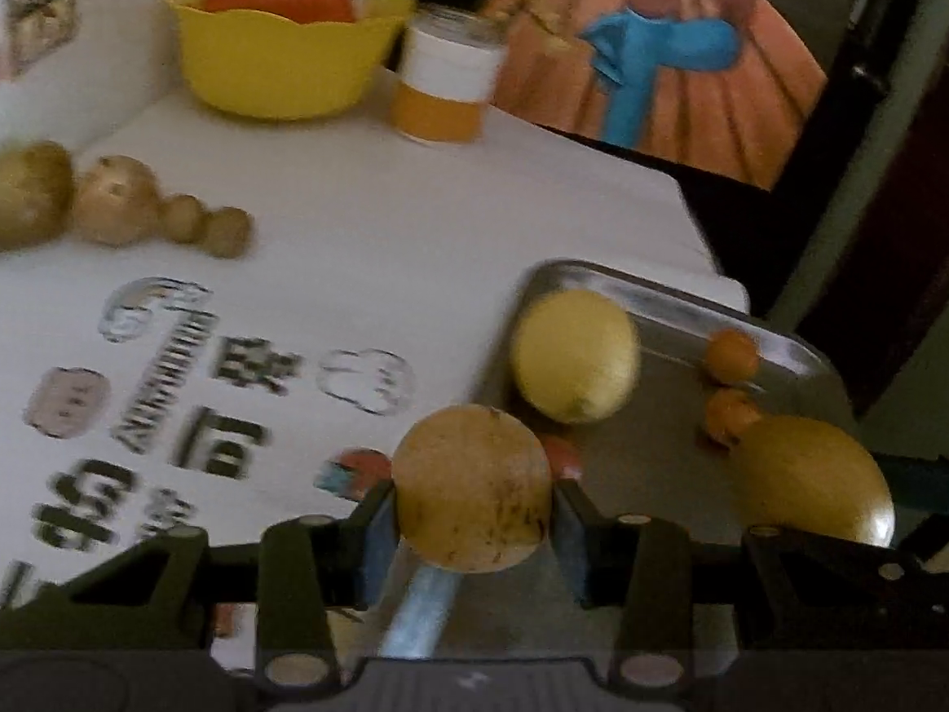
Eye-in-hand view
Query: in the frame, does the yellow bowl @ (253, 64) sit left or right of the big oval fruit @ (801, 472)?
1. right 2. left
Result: 2. left
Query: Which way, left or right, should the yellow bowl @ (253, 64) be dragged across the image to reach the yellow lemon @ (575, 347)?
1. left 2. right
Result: 2. right
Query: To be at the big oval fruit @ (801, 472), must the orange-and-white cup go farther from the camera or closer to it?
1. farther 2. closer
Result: 2. closer
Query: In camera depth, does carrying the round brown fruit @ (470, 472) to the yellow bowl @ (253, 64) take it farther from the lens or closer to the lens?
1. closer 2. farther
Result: 2. farther
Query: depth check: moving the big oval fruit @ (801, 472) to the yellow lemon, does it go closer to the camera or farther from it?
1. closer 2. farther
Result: 2. farther
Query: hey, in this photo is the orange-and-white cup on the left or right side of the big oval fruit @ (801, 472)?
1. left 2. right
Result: 1. left
